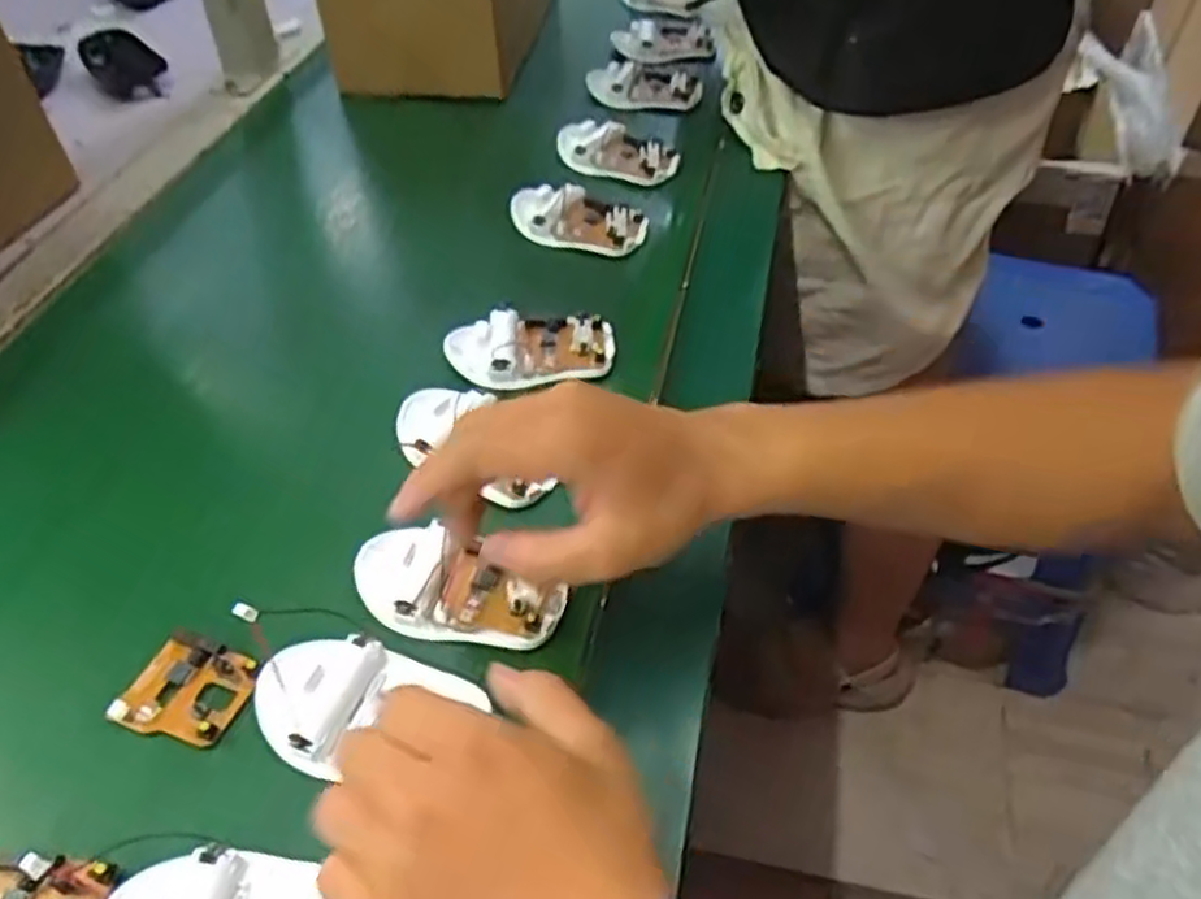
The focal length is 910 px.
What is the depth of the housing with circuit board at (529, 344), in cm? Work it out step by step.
Edges: (442, 349), (617, 349)
Actual size ≈ 10.4 cm
Size in the image = 617 − 442 = 175 px
Distance = focal length × actual size ÷ size in the image = 910 × 10.4 ÷ 175 = 54.1 cm
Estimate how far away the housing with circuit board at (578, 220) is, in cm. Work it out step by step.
Edges: (508, 206), (648, 231)
Actual size ≈ 9.9 cm
Size in the image = √((648 − 508)² + (231 − 206)²) = 142 px
Distance = focal length × actual size ÷ size in the image = 910 × 9.9 ÷ 142 = 63.4 cm
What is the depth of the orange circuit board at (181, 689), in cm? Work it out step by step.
Edges: (105, 718), (258, 662)
Actual size ≈ 7.0 cm
Size in the image = √((258 − 105)² + (718 − 662)²) = 163 px
Distance = focal length × actual size ÷ size in the image = 910 × 7.0 ÷ 163 = 39.1 cm
